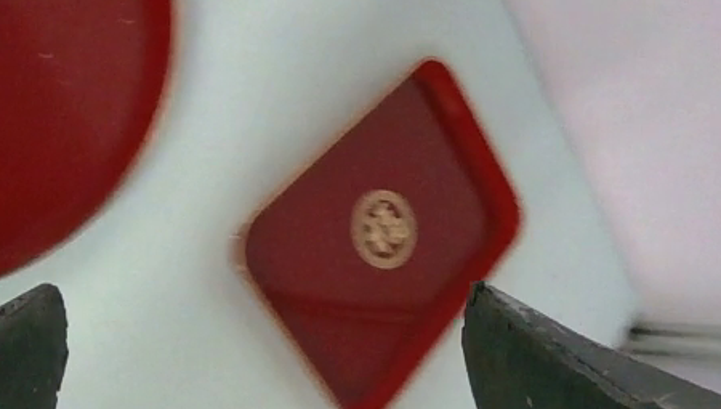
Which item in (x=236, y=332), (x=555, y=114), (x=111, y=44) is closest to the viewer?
(x=111, y=44)

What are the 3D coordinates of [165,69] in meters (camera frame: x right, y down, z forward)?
(-0.115, -0.079, 0.394)

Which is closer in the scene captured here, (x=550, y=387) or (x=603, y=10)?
(x=550, y=387)

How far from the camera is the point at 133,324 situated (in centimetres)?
37.2

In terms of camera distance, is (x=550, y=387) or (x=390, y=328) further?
(x=390, y=328)

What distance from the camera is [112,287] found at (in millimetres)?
365

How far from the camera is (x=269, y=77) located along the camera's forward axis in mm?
447

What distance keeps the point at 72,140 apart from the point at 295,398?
213 mm

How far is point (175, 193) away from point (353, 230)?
0.133 m

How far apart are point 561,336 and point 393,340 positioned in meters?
0.387

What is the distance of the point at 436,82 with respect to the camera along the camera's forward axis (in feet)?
1.748

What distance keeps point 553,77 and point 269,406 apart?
1.268ft

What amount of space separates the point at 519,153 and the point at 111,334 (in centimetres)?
38.4

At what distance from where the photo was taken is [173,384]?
0.385m

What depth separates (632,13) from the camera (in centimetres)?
56.0

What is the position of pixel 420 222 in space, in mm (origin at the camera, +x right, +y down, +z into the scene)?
(42, 13, 523)

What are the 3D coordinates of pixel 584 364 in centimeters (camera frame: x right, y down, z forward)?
(3.1, 2.3, 10.2)

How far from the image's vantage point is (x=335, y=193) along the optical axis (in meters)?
0.469

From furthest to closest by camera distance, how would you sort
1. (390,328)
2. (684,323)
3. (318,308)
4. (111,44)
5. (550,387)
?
1. (684,323)
2. (390,328)
3. (318,308)
4. (111,44)
5. (550,387)

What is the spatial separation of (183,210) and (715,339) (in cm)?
53.8

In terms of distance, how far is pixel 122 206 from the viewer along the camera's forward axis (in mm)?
372

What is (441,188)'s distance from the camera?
540mm

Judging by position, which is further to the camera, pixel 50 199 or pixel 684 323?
pixel 684 323
